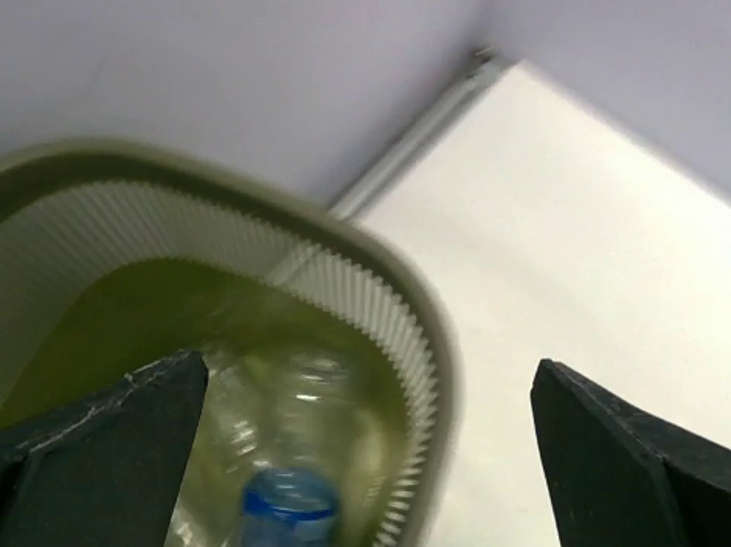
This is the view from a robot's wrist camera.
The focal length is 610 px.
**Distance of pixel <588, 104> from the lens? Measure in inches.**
25.5 inches.

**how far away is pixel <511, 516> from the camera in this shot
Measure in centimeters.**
50.1 centimeters.

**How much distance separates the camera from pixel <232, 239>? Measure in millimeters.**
342 millimeters.

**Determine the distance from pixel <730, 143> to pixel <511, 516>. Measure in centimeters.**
39.9 centimeters.

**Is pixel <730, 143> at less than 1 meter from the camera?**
Yes.

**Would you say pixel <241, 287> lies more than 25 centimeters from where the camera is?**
Yes.

